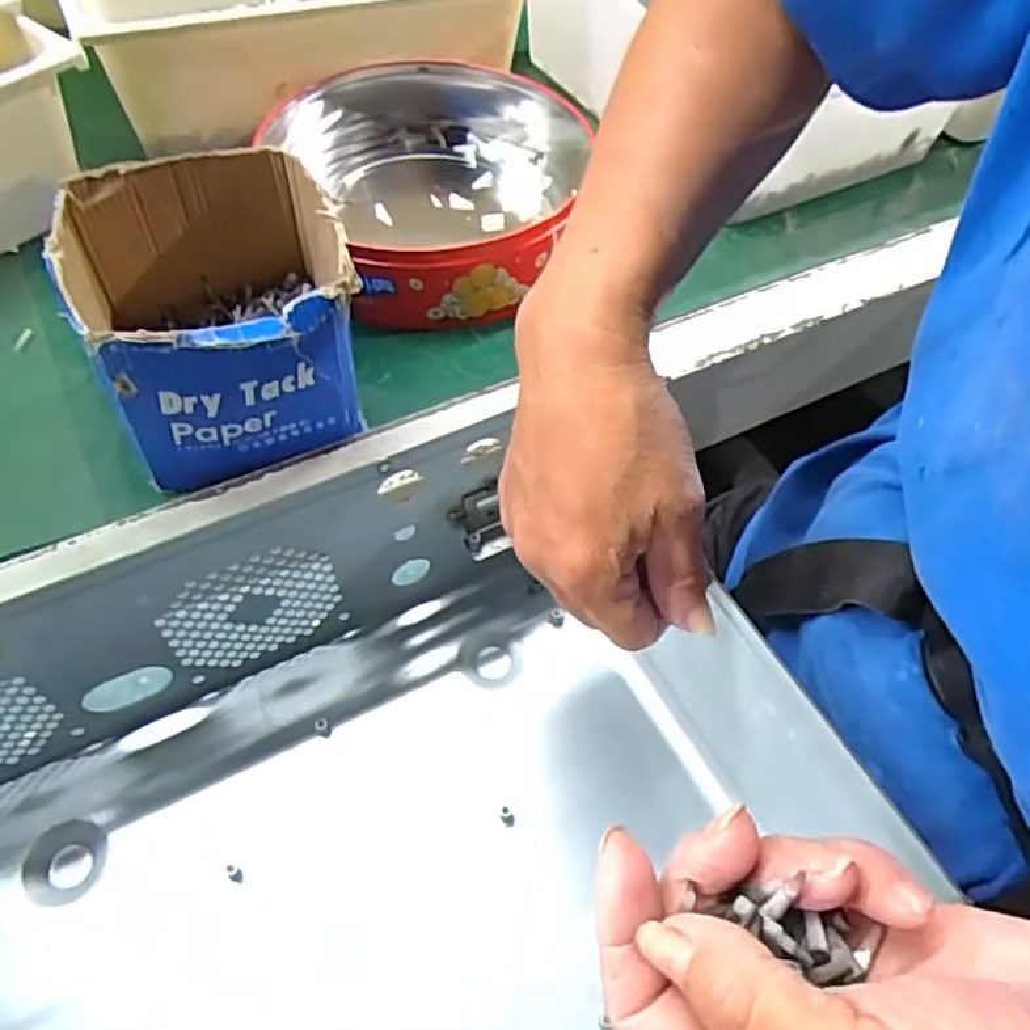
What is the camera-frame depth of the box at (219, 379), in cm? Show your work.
Opposite edges: (160, 159), (262, 469)
True span across the line of sight ≈ 18.7 cm
Span in pixels = √((262 - 160)² + (469 - 159)²) = 326 px
Focal length ≈ 810 px
Depth = focal length · true span / span in pixels = 810 · 18.7 / 326 = 46.5 cm
